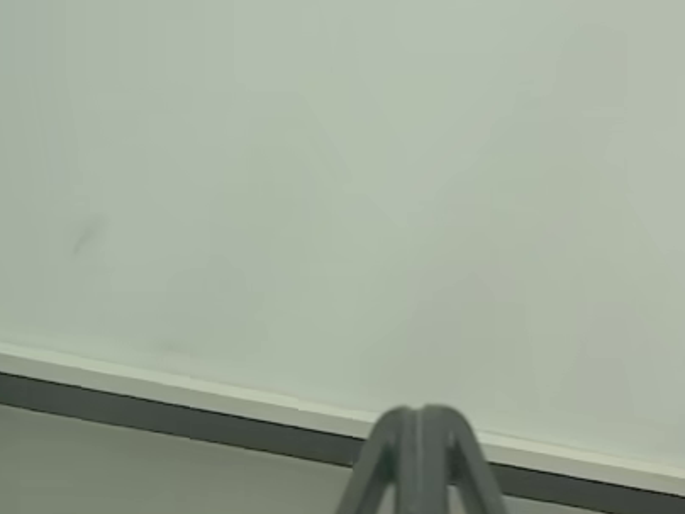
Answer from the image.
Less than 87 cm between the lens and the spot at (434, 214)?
Yes
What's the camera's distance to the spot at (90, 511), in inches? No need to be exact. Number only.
28
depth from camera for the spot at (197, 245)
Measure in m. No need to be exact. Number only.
0.71
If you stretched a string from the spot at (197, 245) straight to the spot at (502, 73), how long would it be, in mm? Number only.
281
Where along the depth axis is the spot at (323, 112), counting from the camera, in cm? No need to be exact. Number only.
65
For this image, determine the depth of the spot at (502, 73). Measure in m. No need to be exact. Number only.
0.63
